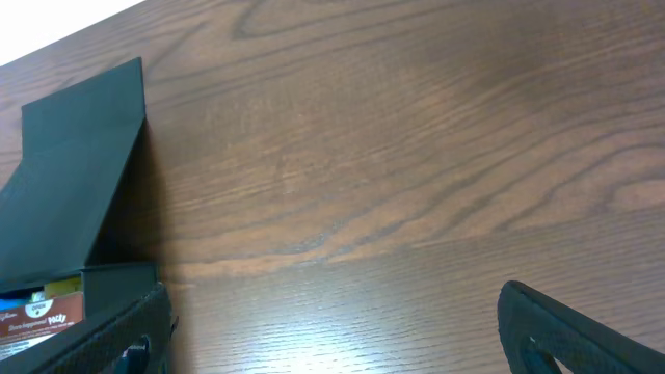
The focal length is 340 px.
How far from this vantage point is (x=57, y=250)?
0.302m

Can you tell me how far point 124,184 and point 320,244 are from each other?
9.67 inches

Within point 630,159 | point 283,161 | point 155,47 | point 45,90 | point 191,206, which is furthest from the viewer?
point 45,90

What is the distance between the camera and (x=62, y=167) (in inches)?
15.18

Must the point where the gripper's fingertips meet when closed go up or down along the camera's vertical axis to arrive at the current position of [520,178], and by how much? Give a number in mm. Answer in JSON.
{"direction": "up", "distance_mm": 41}

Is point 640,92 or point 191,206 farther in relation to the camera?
point 191,206

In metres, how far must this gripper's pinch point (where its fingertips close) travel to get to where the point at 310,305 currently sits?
0.219

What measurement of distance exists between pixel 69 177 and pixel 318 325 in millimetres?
316

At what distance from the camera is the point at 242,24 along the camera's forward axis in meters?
0.364

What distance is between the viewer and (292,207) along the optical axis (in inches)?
12.52

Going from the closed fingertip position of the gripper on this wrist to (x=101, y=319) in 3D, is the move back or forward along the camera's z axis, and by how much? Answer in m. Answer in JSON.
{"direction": "back", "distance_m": 0.022}

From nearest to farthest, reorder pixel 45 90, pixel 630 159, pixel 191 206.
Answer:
1. pixel 630 159
2. pixel 191 206
3. pixel 45 90

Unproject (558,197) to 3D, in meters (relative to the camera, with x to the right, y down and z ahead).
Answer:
(0.175, 0.010, 0.255)

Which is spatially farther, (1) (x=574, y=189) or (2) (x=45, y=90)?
(2) (x=45, y=90)

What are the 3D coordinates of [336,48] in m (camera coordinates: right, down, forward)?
(0.007, -0.133, 0.327)

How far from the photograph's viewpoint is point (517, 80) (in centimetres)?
27.5

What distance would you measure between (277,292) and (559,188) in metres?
0.250

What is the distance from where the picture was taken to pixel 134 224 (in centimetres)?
37.0

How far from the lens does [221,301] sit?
0.327 metres

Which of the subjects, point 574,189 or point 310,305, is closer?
point 574,189

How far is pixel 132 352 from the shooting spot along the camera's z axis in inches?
3.34

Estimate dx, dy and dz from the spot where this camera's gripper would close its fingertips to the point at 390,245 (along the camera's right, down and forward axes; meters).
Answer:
(0.052, 0.017, 0.193)

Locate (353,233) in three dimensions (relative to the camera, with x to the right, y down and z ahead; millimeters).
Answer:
(21, 42, 298)

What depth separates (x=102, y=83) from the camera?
0.414 m

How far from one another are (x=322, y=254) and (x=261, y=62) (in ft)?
0.674

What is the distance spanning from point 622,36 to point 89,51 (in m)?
0.564
